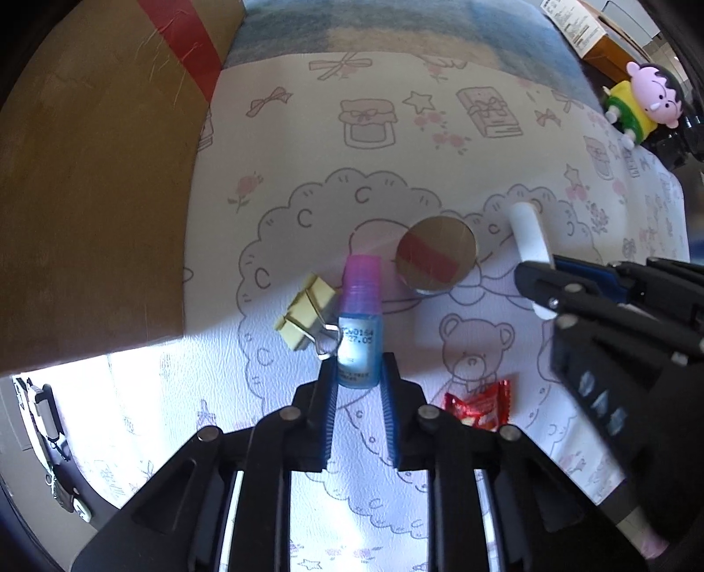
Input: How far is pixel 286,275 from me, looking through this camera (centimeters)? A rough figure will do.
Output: 13 cm
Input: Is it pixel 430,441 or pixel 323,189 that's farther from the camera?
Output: Pixel 323,189
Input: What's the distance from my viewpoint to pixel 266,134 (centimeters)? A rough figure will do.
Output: 13 cm
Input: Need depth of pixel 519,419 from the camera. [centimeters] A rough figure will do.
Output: 13 cm
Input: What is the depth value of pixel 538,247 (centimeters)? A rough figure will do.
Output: 11 cm
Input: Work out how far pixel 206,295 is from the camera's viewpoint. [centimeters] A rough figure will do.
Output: 12 cm
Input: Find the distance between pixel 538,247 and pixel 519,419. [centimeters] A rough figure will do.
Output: 10 cm
